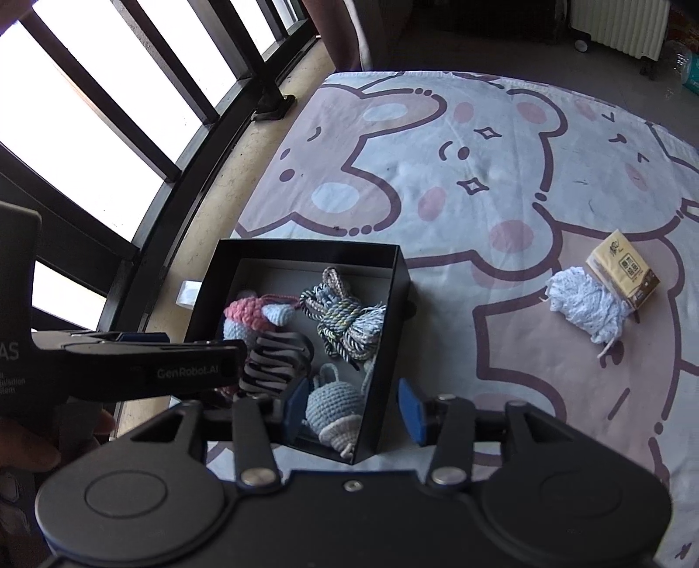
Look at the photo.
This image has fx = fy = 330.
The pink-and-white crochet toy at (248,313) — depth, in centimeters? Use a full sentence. The pink-and-white crochet toy at (248,313) has a depth from the camera of 29.4 cm.
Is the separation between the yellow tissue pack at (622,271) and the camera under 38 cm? yep
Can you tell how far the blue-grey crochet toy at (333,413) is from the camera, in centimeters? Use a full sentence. Along the camera's viewing axis, the blue-grey crochet toy at (333,413) is 23.5 cm out.
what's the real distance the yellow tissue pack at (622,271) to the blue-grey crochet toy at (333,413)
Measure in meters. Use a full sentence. The distance of the yellow tissue pack at (622,271) from the blue-grey crochet toy at (333,413) is about 0.295 m.
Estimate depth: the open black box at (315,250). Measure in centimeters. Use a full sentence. Along the camera's viewing axis, the open black box at (315,250) is 29.5 cm out.
